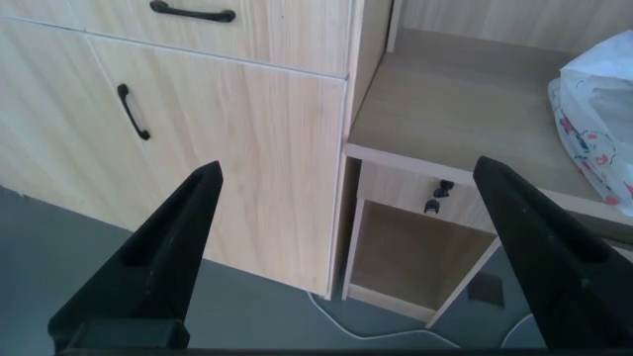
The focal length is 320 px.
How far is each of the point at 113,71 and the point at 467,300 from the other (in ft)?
3.688

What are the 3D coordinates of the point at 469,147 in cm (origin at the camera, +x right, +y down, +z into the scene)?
(24.8, -6.4, 51.9)

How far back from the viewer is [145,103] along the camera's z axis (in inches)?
23.41

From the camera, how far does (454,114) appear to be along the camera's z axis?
57.2cm

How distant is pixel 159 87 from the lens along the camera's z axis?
55.6 cm

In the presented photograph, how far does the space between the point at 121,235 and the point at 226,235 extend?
1.750 feet

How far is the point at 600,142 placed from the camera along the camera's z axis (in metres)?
0.453

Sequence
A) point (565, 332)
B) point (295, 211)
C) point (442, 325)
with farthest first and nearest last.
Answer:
1. point (442, 325)
2. point (295, 211)
3. point (565, 332)

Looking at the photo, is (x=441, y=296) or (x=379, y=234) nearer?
(x=441, y=296)

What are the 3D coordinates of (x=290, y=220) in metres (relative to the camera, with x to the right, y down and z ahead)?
(-0.056, 0.074, 0.731)

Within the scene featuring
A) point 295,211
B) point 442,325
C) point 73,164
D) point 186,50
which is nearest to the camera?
point 186,50

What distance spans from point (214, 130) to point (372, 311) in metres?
0.751

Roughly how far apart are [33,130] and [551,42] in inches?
49.38

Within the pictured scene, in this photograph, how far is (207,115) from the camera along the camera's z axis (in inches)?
22.34

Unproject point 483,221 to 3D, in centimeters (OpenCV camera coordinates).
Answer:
(29.2, 5.8, 56.2)

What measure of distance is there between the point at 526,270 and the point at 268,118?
47.5 cm

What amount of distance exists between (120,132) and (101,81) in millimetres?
129

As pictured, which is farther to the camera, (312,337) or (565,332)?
(312,337)

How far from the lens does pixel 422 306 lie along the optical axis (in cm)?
92.1

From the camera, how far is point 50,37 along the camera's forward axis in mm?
556

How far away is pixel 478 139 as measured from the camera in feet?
1.740

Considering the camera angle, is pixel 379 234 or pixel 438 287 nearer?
pixel 438 287

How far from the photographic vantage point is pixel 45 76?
64.3cm
